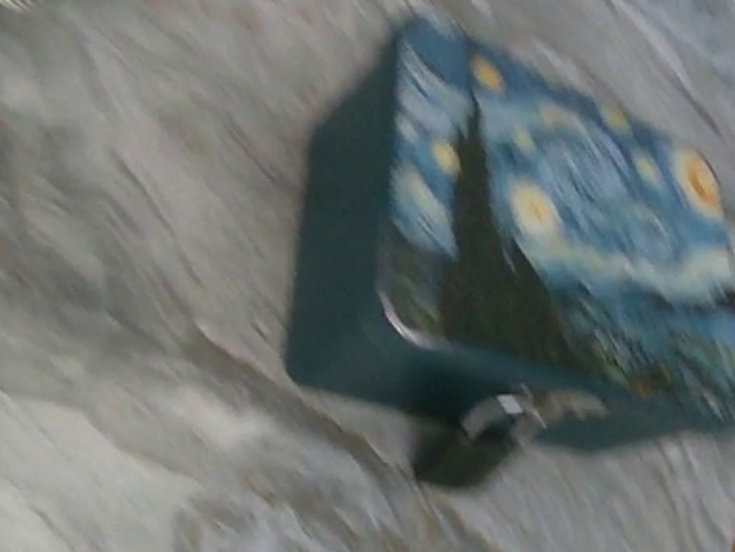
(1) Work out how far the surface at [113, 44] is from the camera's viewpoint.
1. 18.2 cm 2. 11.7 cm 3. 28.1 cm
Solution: 3.
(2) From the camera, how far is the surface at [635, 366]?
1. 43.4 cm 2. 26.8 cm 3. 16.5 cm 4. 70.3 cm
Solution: 2.
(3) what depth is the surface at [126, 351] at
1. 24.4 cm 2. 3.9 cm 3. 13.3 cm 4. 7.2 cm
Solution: 1.
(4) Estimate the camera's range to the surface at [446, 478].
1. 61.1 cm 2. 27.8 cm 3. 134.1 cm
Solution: 2.
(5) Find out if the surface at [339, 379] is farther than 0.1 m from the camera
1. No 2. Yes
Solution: 2.
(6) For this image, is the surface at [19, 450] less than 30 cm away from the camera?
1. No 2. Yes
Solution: 2.
